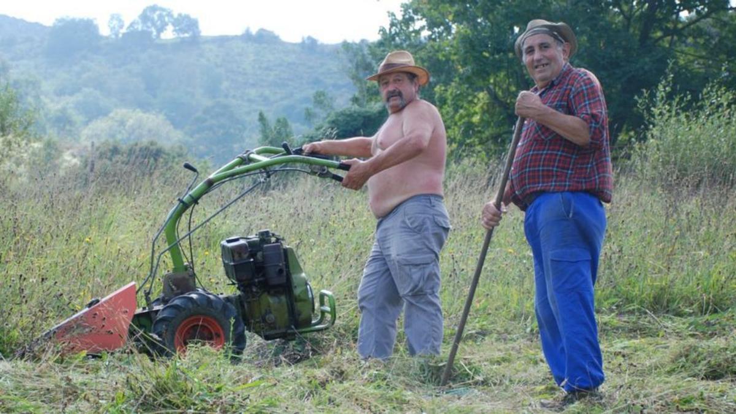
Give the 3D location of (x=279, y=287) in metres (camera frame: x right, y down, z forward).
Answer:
(-0.54, 0.49, 5.62)

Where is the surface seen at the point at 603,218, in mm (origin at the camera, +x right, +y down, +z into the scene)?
(1116, 52, 4367)

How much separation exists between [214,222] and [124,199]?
1.04 meters

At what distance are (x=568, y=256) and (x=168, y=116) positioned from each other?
238 ft

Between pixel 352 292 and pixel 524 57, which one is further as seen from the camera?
pixel 352 292

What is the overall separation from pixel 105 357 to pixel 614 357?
9.91ft

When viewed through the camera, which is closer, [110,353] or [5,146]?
[110,353]

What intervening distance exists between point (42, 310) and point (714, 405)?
12.6 feet

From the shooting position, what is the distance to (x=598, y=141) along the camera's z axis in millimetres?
4219

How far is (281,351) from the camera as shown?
20.5 feet

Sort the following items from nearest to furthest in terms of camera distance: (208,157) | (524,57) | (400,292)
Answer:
(524,57) < (400,292) < (208,157)

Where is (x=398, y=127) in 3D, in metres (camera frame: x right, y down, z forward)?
(0.17, -0.46, 5.30)

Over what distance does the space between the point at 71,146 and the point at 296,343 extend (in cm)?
2434

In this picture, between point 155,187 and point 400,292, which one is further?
point 155,187

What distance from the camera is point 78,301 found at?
20.5 ft

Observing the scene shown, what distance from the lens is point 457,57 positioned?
22.7 metres

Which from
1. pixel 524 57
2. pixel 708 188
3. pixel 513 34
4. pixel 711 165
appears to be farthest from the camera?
pixel 513 34

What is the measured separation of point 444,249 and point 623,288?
1.77 metres

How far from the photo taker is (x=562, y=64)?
4.39 metres

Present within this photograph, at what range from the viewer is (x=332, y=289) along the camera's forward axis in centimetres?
730

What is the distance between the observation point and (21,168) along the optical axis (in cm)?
1093

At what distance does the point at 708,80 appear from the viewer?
832 inches

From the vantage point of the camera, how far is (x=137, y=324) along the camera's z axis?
5.30 m
